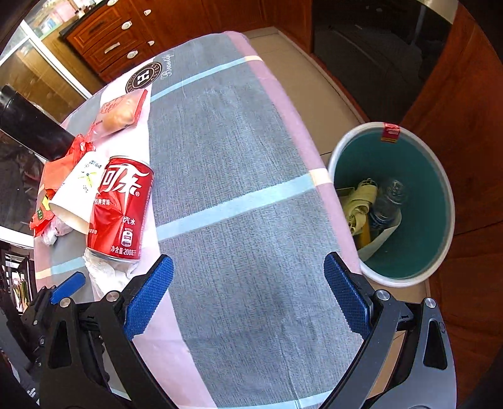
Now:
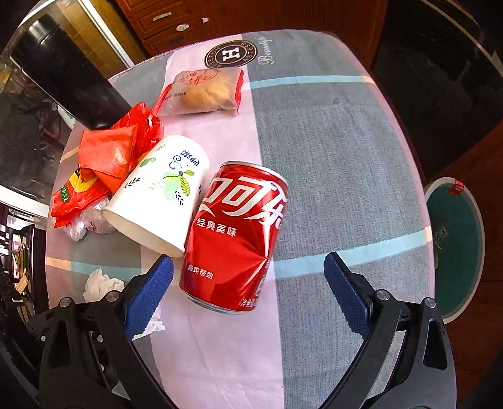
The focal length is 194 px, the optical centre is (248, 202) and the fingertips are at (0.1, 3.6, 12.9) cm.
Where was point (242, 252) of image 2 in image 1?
[111, 214]
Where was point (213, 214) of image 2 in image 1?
[99, 193]
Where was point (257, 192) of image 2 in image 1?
[116, 172]
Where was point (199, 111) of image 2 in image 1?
[115, 131]
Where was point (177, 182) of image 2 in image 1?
[85, 179]
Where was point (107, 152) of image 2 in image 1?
[60, 174]
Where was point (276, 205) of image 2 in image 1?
[130, 178]
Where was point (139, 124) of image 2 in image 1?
[77, 150]
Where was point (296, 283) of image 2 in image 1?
[172, 243]
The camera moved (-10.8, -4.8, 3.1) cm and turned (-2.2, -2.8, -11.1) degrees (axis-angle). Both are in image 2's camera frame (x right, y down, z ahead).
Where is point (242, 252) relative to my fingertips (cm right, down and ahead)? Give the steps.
Match in image 1: (111, 214)
Lens distortion: too large to triangulate
Depth ≈ 11.2 cm
Right of the camera = (x − centre x) × depth / focal length = (242 − 248) × 11.2 / 194 = -0.3 cm
Down from the camera = (y − centre y) × depth / focal length = (252 − 202) × 11.2 / 194 = 2.9 cm
Offset = (right, down, depth) − fingertips = (-0.3, 2.9, 11.2) − (0.1, 3.6, 12.9) = (-0.4, -0.7, -1.7) cm
Between the fingers? maybe
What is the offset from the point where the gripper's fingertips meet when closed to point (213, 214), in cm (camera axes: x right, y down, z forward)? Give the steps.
Match in image 1: (99, 193)
Lens distortion: too large to triangulate
Depth ≈ 12.0 cm
Right of the camera = (x − centre x) × depth / focal length = (213 − 248) × 12.0 / 194 = -2.2 cm
Down from the camera = (y − centre y) × depth / focal length = (214 − 202) × 12.0 / 194 = 0.7 cm
Offset = (right, down, depth) − fingertips = (-2.2, 0.7, 12.0) − (0.1, 3.6, 12.9) = (-2.3, -2.9, -0.9) cm
Between the fingers? no
